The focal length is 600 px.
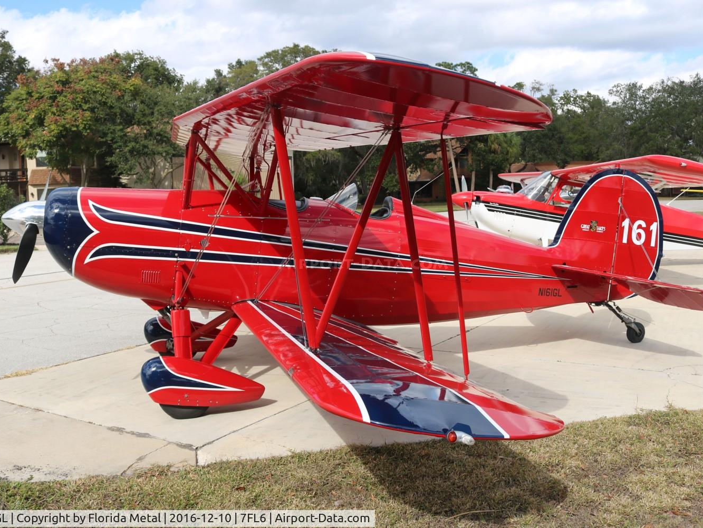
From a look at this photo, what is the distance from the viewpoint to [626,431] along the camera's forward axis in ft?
15.1

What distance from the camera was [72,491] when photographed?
12.2 feet

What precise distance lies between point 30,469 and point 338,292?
95.3 inches

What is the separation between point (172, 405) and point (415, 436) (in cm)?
204

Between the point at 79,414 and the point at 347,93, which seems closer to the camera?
the point at 347,93

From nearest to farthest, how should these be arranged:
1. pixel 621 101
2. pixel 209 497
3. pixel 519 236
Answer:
pixel 209 497, pixel 519 236, pixel 621 101

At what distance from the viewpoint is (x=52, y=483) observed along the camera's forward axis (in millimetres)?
3846

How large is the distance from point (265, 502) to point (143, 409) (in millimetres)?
2102

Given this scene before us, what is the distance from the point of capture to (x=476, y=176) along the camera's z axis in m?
51.1

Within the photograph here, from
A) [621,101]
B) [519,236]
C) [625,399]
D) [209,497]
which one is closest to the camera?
[209,497]

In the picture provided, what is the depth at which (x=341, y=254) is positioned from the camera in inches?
235

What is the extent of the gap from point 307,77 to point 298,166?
1485 inches

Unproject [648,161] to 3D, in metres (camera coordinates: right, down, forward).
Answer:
(5.57, -1.92, 11.04)

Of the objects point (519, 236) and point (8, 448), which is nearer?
point (8, 448)

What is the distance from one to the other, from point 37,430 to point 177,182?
35.0m

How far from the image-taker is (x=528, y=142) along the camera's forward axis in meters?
60.7

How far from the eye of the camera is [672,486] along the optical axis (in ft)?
12.4

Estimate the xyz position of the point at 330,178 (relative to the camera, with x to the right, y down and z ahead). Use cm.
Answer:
(-155, -632, 4398)

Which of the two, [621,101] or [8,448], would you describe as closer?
[8,448]

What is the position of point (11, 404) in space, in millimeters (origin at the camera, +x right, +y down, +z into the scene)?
(-3020, 1245, 5360)

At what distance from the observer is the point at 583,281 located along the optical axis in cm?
705

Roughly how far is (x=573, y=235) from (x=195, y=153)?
454 centimetres

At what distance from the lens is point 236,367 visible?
6.76 m
